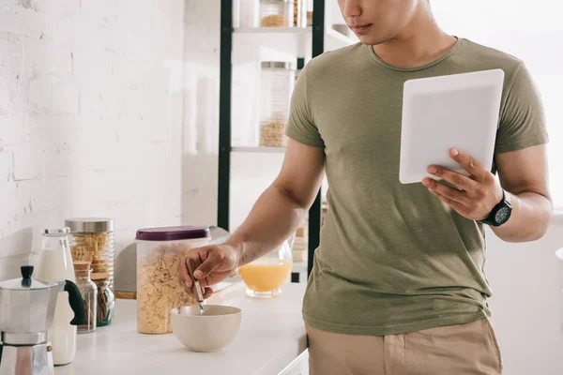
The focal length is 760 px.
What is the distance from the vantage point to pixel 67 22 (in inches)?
68.9

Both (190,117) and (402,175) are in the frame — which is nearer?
(402,175)

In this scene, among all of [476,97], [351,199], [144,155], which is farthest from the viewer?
[144,155]

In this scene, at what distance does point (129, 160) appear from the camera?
2070 millimetres

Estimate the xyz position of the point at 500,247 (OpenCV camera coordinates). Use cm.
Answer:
(94, 26, 327)

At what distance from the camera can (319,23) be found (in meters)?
2.44

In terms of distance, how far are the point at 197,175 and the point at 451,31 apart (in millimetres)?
1514

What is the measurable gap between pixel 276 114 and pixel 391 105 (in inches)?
44.7

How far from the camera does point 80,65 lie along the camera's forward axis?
1.81m

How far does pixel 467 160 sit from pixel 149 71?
1.27 meters

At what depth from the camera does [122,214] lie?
205 centimetres

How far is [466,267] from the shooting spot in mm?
1406

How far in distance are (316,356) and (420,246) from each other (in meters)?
0.31

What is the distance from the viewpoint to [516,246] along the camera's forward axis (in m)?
3.25

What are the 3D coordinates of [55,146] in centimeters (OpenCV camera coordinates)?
(-51, -9, 172)

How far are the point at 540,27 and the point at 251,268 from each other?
6.73 feet

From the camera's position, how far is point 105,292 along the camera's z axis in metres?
1.62

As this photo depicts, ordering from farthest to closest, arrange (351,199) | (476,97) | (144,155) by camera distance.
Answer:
(144,155) > (351,199) > (476,97)

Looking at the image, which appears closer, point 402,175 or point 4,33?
point 402,175

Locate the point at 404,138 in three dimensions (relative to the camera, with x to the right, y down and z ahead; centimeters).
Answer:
(19, -8, 118)

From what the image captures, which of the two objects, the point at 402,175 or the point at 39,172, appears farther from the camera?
the point at 39,172

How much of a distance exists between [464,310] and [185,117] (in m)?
1.32

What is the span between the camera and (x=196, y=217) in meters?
2.58
